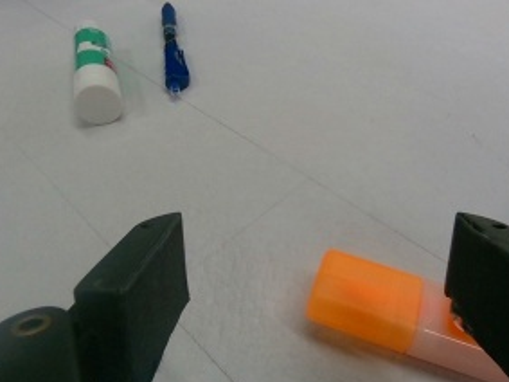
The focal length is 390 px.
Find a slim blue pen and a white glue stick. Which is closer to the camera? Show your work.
Slim blue pen: pixel (173, 44), depth ~ 27.6 cm
White glue stick: pixel (96, 67), depth ~ 22.7 cm
Compare the depths: 22.7 < 27.6
Closer to the camera: white glue stick
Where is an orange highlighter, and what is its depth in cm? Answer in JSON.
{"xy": [378, 312], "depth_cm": 12.9}
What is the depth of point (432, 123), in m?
0.227
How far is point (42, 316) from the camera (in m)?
0.065
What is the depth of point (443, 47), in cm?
28.7
